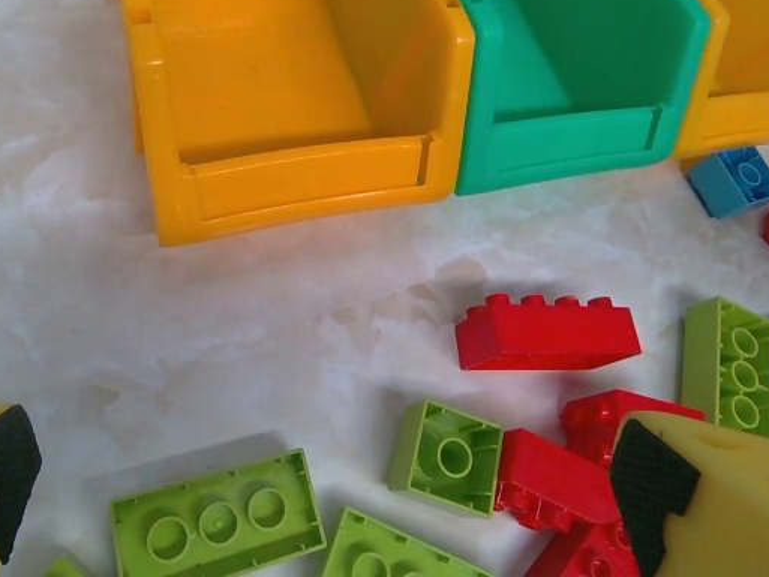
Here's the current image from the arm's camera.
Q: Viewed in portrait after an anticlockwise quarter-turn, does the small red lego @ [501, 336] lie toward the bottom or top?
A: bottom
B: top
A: B
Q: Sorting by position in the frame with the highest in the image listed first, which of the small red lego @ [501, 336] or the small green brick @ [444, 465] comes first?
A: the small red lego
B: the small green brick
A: A
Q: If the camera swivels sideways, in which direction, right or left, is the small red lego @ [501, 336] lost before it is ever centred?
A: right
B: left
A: B
